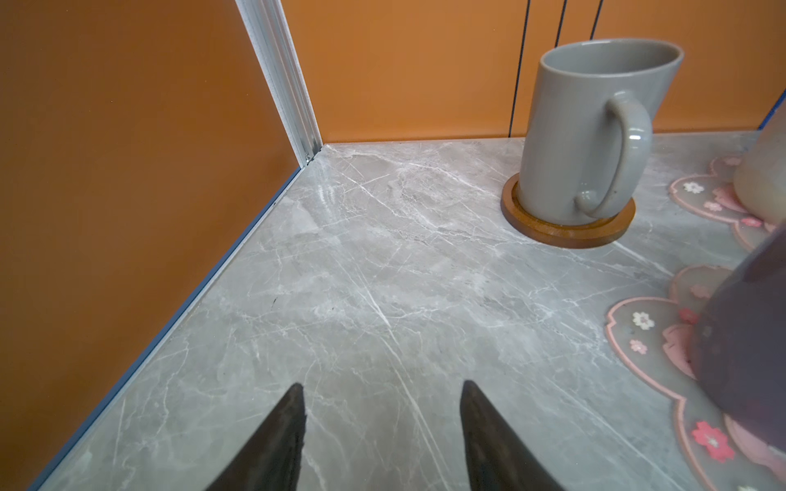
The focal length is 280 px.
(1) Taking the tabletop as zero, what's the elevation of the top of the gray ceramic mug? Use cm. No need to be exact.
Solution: 12 cm
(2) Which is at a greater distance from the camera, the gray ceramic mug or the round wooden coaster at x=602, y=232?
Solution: the round wooden coaster
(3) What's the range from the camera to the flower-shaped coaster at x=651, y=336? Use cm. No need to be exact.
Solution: 18 cm
